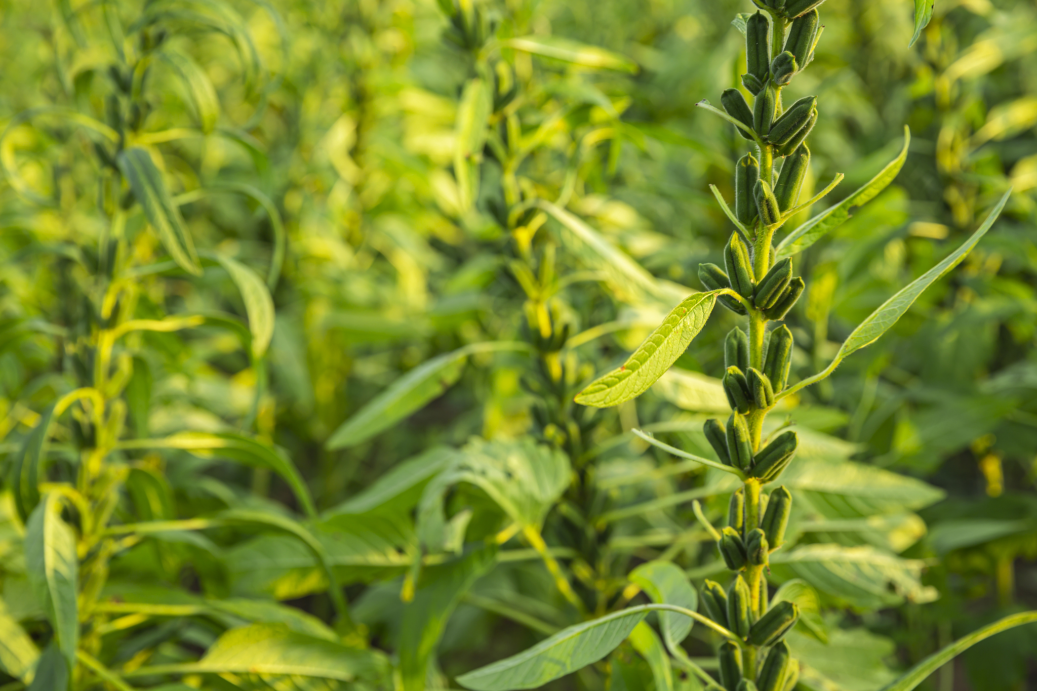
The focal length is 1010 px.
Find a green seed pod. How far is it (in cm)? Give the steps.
Pixel: (746, 189)
Opposite edges: (744, 225), (748, 153)
Apparent span = √((748 − 744)² + (225 − 153)²) = 72 px
Physical span ≈ 2.7 cm
Depth = focal length × physical span ÷ apparent span = 1010 × 2.7 ÷ 72 = 37.9 cm
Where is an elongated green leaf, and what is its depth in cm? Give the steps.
Pixel: (913, 291)
Opposite edges: (836, 360), (1010, 194)
Apparent span = √((1010 − 836)² + (360 − 194)²) = 240 px
Physical span ≈ 8.7 cm
Depth = focal length × physical span ÷ apparent span = 1010 × 8.7 ÷ 240 = 36.6 cm
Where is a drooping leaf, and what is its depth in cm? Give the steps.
Pixel: (54, 572)
Opposite edges: (44, 497), (71, 667)
Apparent span = √((71 − 44)² + (667 − 497)²) = 172 px
Physical span ≈ 8.4 cm
Depth = focal length × physical span ÷ apparent span = 1010 × 8.4 ÷ 172 = 49.3 cm
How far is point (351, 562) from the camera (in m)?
0.62
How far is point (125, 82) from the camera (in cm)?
58.0
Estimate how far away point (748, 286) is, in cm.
38.3
